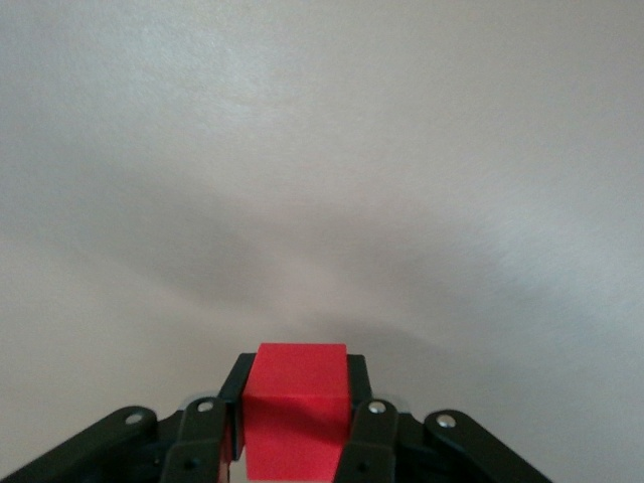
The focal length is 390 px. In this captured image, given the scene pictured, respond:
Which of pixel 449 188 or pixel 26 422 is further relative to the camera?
pixel 26 422

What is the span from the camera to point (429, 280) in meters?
0.227

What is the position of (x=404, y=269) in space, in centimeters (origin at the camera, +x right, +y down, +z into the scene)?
(4.6, 1.4, 22.6)

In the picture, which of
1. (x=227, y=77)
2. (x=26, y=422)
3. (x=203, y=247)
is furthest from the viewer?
(x=26, y=422)

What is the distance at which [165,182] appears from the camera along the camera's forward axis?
22.4 centimetres

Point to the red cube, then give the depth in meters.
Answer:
(298, 409), 0.125 meters

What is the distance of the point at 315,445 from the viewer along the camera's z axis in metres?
0.127

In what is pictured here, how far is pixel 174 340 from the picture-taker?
24.3 cm

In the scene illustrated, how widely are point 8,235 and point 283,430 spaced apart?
0.220 m

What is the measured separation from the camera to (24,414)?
0.260 meters

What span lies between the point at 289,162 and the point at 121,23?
0.380 ft

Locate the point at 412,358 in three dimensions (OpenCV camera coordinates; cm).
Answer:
(5.3, 6.9, 23.7)

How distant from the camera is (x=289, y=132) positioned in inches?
8.43

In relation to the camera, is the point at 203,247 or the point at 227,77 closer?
the point at 227,77

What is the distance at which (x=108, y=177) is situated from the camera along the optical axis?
0.225 m

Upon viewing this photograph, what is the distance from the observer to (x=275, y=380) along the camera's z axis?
132mm

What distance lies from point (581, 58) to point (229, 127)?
0.188 m

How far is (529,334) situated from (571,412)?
59 mm
